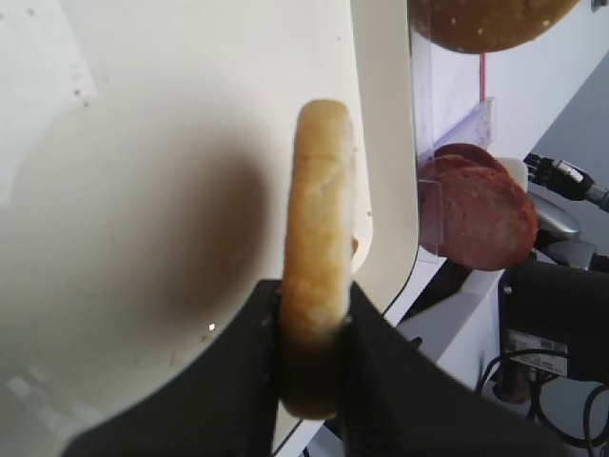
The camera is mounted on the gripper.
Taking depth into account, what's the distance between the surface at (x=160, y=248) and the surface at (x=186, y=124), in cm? 4.1 centimetres
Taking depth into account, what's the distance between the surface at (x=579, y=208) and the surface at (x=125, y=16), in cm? 139.3 centimetres
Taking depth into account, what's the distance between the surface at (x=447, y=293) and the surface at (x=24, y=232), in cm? 35.9 centimetres
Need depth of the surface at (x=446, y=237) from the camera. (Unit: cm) 26.5 centimetres
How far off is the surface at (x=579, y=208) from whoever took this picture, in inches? 50.2 inches
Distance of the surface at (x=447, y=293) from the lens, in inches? 16.1 inches
